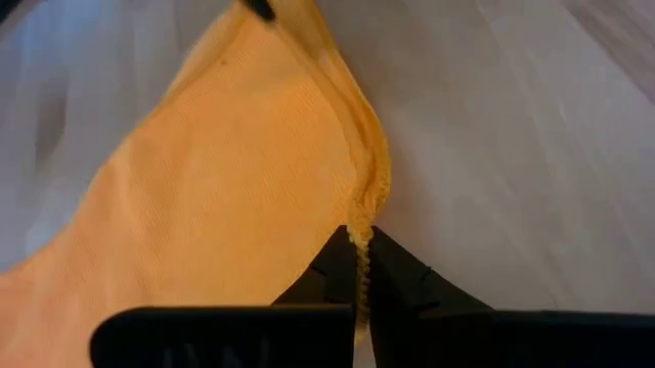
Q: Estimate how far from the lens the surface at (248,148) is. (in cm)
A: Roughly 16.8 centimeters.
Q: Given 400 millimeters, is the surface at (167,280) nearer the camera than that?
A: Yep.
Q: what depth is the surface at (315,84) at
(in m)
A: Depth: 0.158 meters.
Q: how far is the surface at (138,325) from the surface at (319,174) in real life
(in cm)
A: Somewhere around 11.5 centimeters.
